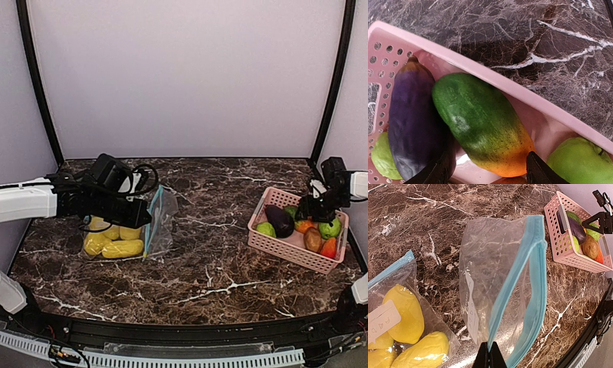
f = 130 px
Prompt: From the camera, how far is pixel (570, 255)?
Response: 0.282 m

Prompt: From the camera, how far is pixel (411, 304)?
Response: 0.157 m

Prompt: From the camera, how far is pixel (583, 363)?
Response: 0.311 m

